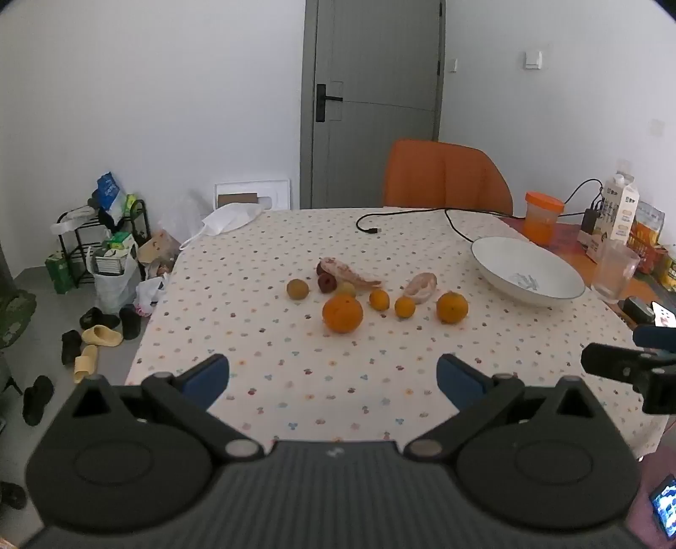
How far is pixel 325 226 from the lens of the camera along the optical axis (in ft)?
1.987

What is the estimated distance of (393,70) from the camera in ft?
5.076

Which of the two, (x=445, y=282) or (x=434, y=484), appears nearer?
(x=434, y=484)

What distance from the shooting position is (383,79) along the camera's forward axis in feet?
5.148

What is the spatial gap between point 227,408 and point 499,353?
284 mm

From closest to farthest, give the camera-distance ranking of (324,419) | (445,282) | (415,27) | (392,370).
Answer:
(324,419)
(392,370)
(445,282)
(415,27)

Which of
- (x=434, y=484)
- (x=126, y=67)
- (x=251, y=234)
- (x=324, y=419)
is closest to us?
(x=434, y=484)

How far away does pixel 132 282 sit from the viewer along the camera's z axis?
1.462m

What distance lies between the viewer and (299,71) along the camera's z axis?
4.841 feet

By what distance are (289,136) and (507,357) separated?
5.596 ft

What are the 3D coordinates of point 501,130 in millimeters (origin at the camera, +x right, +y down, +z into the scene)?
(792, -718, 1216)

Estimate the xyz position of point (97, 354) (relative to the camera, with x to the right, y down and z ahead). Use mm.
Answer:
(-1157, 356, 1182)

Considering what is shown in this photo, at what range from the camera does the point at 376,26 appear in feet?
4.533

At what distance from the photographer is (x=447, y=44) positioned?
1.439m

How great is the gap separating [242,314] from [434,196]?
31.03 inches

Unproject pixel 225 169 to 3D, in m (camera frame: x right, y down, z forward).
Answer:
(-0.637, -0.658, 1.680)

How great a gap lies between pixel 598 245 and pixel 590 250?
3.7cm

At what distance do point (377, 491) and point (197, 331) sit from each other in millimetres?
320

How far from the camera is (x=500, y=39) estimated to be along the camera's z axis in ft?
3.309

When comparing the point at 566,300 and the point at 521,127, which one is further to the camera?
the point at 521,127

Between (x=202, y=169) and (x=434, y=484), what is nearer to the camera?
(x=434, y=484)

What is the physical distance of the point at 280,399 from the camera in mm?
255

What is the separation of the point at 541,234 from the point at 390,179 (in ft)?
1.452
